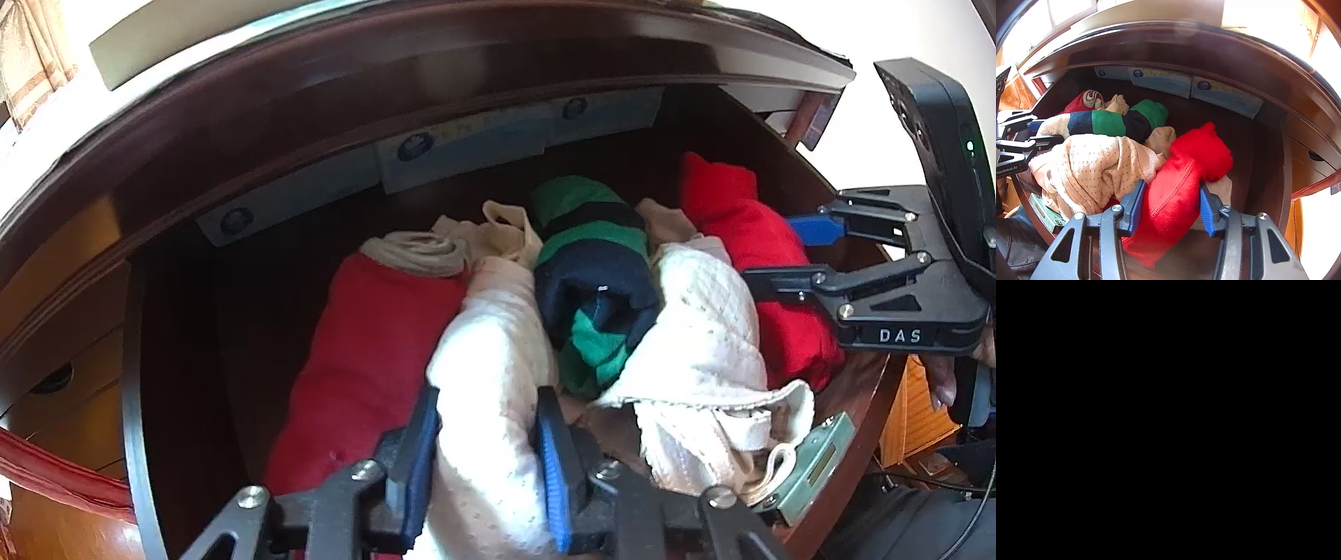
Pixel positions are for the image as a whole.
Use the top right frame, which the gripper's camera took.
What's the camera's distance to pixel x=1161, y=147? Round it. Pixel x=1161, y=147 has a depth from the camera of 0.14 m.
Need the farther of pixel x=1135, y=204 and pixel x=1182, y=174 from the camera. Depth comparison of pixel x=1135, y=204 and pixel x=1182, y=174: the farther is pixel x=1182, y=174.
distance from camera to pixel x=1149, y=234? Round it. Looking through the camera, pixel x=1149, y=234 is about 0.08 m away.
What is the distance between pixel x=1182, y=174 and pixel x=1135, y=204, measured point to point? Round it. distance from pixel x=1182, y=174 to pixel x=1135, y=204 is roughly 0.04 m
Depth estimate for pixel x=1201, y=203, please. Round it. From the look of it, pixel x=1201, y=203 is 0.09 m from the camera.
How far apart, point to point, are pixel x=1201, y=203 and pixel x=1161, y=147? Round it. The distance of pixel x=1201, y=203 from pixel x=1161, y=147 is about 0.07 m.
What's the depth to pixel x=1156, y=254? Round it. The z-distance from the camera to pixel x=1156, y=254 is 0.08 m.
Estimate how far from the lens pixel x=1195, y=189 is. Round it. The camera sees pixel x=1195, y=189 at a depth of 0.09 m.
